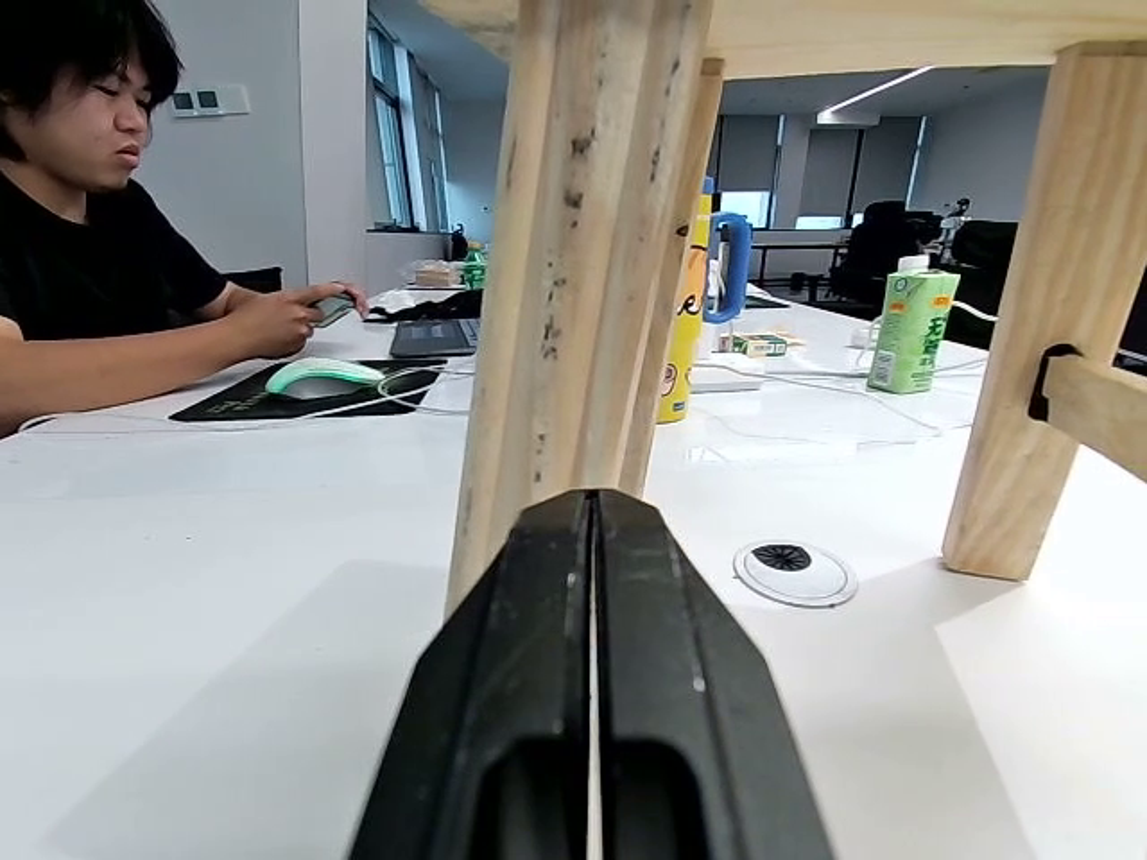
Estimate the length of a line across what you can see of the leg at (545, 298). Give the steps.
True span ≈ 3.5 cm
Endpoints: (488, 292), (646, 311)
Span in the image = √((646 − 488)² + (311 − 292)²) = 159 px
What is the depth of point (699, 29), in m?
0.11
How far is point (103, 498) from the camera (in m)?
0.36
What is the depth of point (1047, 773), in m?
0.17
